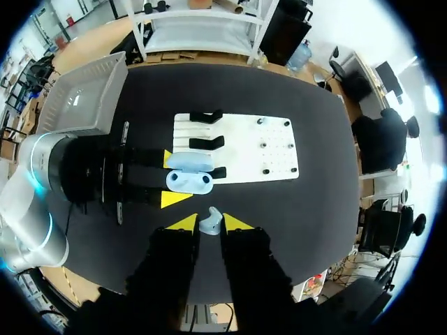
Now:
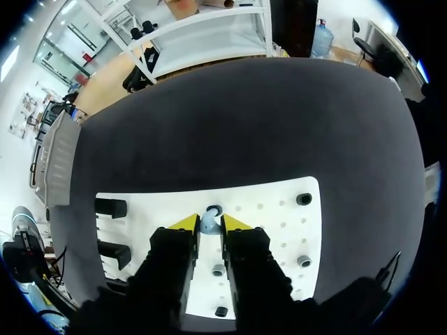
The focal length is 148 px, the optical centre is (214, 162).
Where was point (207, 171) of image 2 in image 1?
[253, 110]
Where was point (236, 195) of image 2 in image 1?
[265, 119]
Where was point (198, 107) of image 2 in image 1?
[246, 86]
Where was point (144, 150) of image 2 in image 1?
[219, 96]
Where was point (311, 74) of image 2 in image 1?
[290, 85]
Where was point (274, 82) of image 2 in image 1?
[275, 85]
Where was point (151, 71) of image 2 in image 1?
[144, 46]
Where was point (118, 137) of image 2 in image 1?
[194, 85]
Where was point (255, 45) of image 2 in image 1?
[243, 46]
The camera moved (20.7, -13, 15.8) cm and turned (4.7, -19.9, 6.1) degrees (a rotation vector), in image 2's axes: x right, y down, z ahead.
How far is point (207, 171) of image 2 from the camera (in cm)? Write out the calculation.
Match in image 1: (253, 110)
Lens distortion: small
With the camera's turn undone = (253, 110) rotated by (-4.7, 19.9, -6.1) degrees = (308, 109)
Parallax in x = 308 − 207 = 101 px
Pixels from centre = 308 − 214 = 94 px
Depth = (focal length × move right − pixels from centre × move ahead) / parallax = (148 × 20.7 − 94 × 15.8) / 101 = (3063.6 − 1485.2) / 101 = 1578.4 / 101 = 15.6 cm
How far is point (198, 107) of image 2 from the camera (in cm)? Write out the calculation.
Match in image 1: (246, 86)
Lens distortion: too large to triangulate
Depth ≈ 17.3 cm
